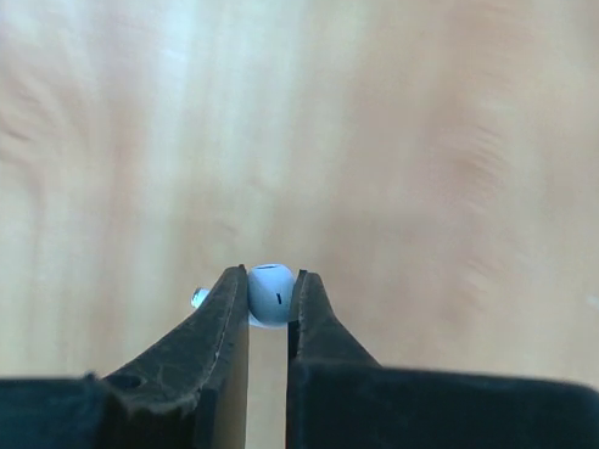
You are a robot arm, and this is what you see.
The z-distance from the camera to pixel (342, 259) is 0.188 meters.
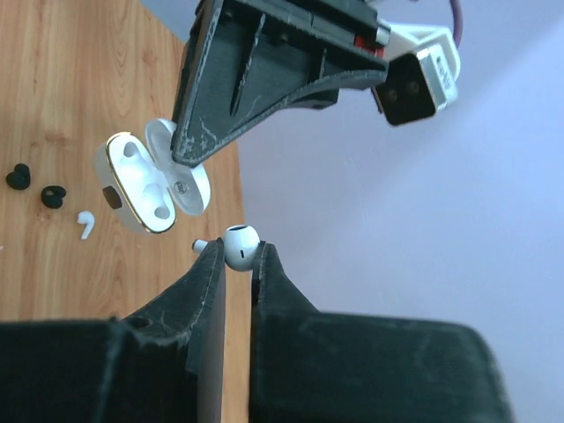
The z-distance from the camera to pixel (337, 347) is 0.033 meters.
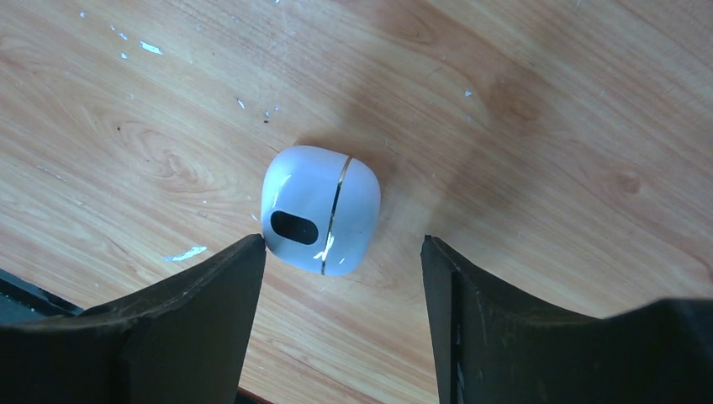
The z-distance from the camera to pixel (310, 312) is 0.198 meters.
